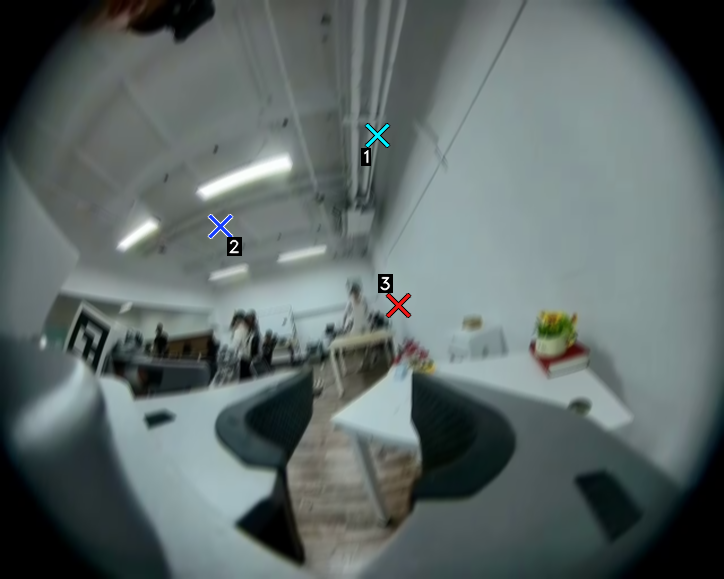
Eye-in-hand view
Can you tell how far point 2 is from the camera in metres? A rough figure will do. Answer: about 3.2 m
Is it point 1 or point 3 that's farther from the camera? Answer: point 3
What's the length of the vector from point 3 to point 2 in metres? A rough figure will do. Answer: about 4.4 m
